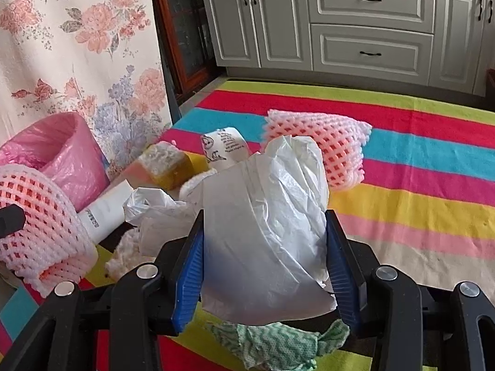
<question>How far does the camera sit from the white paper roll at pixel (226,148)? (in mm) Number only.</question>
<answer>294</answer>
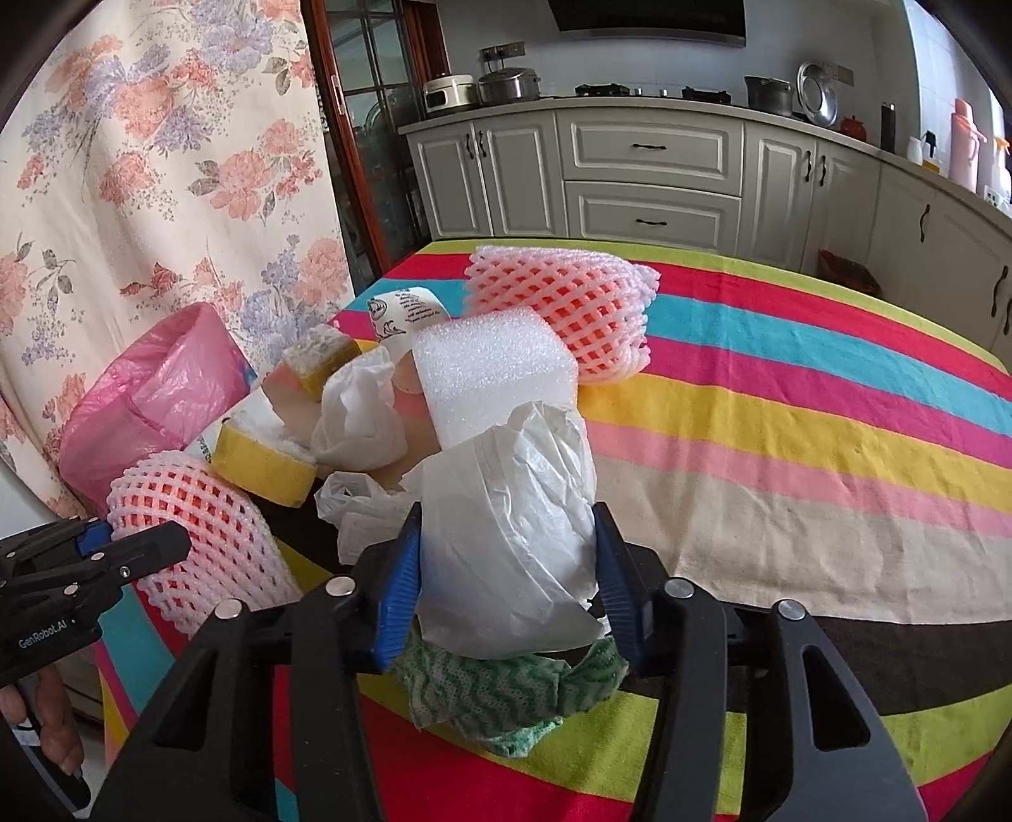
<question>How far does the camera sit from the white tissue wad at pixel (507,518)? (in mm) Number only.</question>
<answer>100</answer>
